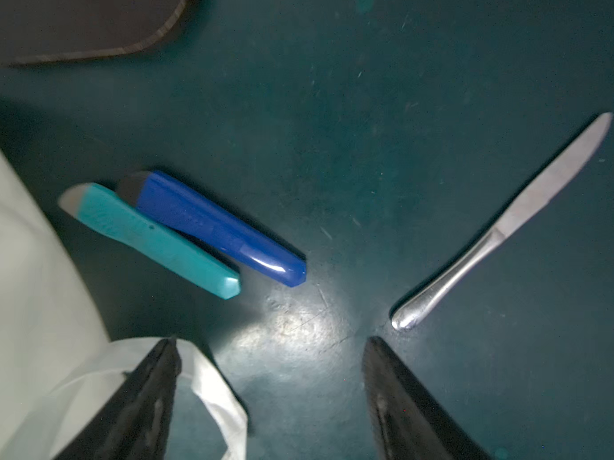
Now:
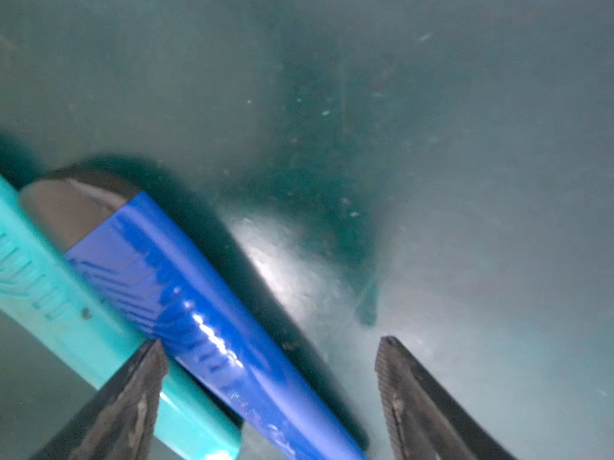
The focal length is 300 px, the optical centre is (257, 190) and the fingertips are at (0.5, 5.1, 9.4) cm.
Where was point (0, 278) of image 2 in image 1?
[119, 225]
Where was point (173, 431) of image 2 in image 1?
[193, 273]
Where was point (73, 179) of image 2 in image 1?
[129, 173]
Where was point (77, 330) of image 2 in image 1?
[150, 236]
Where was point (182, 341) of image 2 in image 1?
[185, 221]
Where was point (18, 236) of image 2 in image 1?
[121, 206]
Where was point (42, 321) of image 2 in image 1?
[136, 238]
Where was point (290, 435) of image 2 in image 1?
[244, 258]
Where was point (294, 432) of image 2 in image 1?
[244, 256]
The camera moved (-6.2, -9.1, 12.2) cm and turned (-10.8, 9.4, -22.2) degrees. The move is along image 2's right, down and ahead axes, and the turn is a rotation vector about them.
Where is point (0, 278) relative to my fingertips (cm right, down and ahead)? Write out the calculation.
Same point in image 1: (119, 225)
Lens distortion: small
Without the rotation = (119, 225) rotated by (10.8, -9.4, 22.2) degrees = (61, 99)
Shift in y = 99 − 278 = -179 px
Pixels from centre = 99 − 190 = -91 px
Depth = (focal length × move down − pixels from centre × move ahead) ÷ shift = (300 × (-9.1) − (-91) × 12.2) ÷ (-179) = (-2730 − (-1110.2)) ÷ (-179) = -1619.8 ÷ (-179) = 9.0 cm
Right of the camera ≈ -7.8 cm
Down from the camera ≈ 2.5 cm
From the fingertips = (right, down, depth) − fingertips = (-7.8, 2.5, 9.0) − (0.5, 5.1, 9.4) = (-8.3, -2.6, -0.4) cm
Would the fingertips close on that exact spot? no
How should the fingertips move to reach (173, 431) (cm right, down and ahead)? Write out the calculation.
Same point in image 1: (193, 273)
Lens distortion: small
Without the rotation = (193, 273) rotated by (10.8, -9.4, 22.2) degrees = (126, 178)
Shift in y = 178 − 431 = -253 px
Pixels from centre = 178 − 190 = -12 px
Depth = (focal length × move down − pixels from centre × move ahead) ÷ shift = (300 × (-9.1) − (-12) × 12.2) ÷ (-253) = (-2730 − (-146.4)) ÷ (-253) = -2583.6 ÷ (-253) = 10.2 cm
Right of the camera ≈ -2.9 cm
Down from the camera ≈ 7.7 cm
From the fingertips = (right, down, depth) − fingertips = (-2.9, 7.7, 10.2) − (0.5, 5.1, 9.4) = (-3.4, 2.6, 0.8) cm
Would the fingertips close on that exact spot? no
